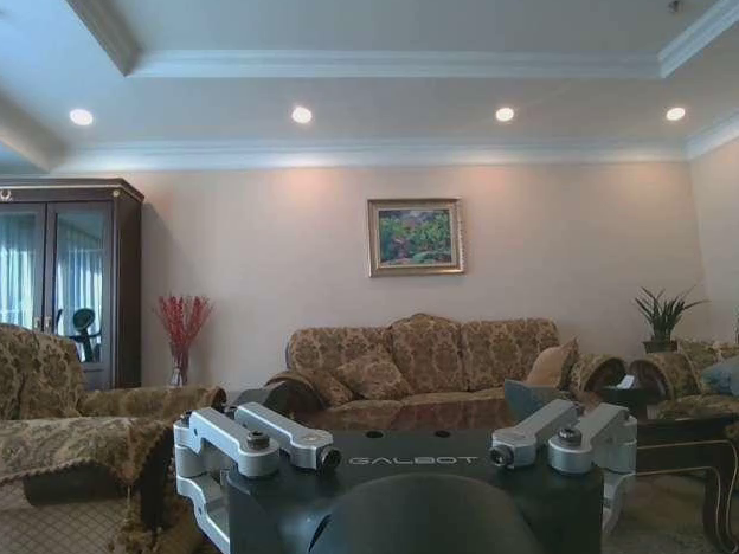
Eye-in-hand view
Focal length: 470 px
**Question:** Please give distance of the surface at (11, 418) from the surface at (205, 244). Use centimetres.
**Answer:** It's about 224.3 centimetres.

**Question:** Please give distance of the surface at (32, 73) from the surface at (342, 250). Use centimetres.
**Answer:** It's about 227.4 centimetres.

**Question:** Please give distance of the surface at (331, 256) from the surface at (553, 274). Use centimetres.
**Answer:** It's about 187.7 centimetres.

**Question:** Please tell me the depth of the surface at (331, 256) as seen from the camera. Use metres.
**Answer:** Looks like 3.783 metres.

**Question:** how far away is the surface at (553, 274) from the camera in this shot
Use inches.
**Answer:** I'd say 154.5 inches.

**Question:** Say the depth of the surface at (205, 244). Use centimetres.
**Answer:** It's about 370.6 centimetres away.

